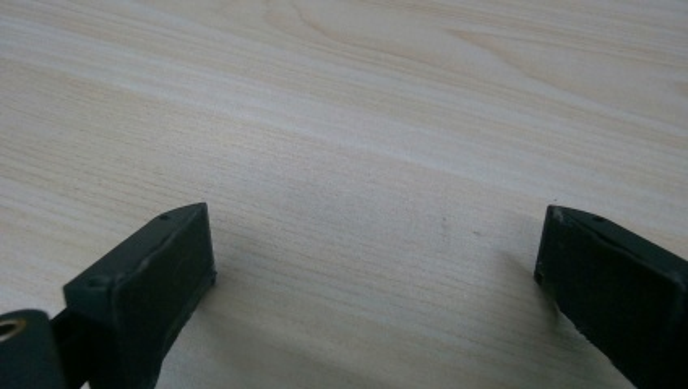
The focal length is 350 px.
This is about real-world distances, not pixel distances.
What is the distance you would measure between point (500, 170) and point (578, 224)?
0.045 m

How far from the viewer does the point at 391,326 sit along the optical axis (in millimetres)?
93

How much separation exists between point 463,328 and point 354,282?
0.031 metres

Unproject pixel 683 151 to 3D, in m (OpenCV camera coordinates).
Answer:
(0.116, -0.015, 0.120)

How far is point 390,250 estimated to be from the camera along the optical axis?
0.103 m

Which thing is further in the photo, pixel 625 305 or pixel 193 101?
pixel 193 101

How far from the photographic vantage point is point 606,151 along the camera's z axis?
11.9 cm

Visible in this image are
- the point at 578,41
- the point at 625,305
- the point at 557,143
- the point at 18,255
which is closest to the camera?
the point at 625,305

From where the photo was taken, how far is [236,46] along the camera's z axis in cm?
14.2

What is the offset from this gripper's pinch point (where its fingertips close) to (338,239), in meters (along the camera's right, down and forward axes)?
(-0.010, 0.007, -0.008)

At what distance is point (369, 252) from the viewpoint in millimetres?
102

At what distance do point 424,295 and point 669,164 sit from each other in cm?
9.7

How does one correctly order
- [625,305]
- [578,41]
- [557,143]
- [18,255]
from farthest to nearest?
[578,41] > [557,143] > [18,255] > [625,305]

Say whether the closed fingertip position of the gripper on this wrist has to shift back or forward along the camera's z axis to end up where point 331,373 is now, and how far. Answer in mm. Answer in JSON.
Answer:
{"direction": "back", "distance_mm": 25}

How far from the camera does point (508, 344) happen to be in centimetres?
9.1

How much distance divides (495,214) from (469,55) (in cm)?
6.9

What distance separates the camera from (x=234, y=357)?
89 mm

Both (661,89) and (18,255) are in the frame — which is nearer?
(18,255)

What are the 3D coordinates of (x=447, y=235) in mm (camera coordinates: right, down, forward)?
(31, 12, 105)

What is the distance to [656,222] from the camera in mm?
107

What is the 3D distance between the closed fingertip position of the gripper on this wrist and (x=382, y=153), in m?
0.022

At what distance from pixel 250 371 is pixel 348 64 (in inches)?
4.34

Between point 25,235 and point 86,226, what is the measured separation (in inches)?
0.68

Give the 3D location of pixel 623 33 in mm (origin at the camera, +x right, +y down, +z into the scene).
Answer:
(118, -68, 147)

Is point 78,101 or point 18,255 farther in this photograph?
point 78,101

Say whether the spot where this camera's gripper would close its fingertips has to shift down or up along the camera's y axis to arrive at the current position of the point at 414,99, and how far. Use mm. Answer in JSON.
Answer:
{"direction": "up", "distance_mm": 41}

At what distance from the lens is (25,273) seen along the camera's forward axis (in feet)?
0.321
